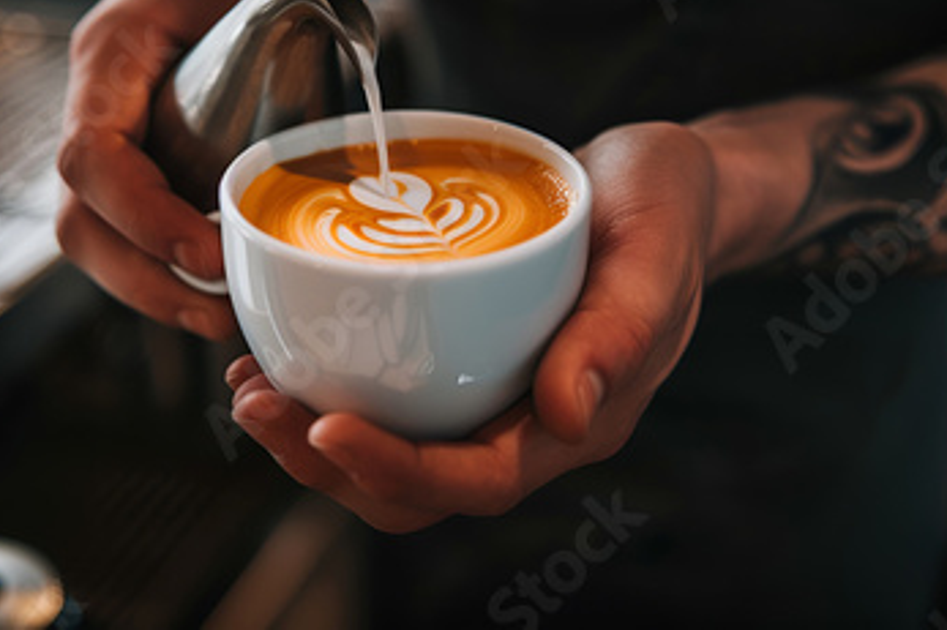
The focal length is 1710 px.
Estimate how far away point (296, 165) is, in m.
0.50
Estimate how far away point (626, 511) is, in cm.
68.2
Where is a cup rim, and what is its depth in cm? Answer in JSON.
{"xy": [413, 265], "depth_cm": 42.6}
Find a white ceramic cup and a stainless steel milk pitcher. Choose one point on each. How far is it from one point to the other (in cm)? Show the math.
White ceramic cup: at (402, 306), depth ≈ 43.0 cm
Stainless steel milk pitcher: at (257, 75), depth ≈ 50.1 cm
Gap in the image plane ≈ 7.8 cm
Depth gap = 50.1 - 43.0 = 7.1 cm
Total distance = √(gap in the image plane² + depth gap²) = √(7.8² + 7.1²) = 10.5 cm
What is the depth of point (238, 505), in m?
0.71
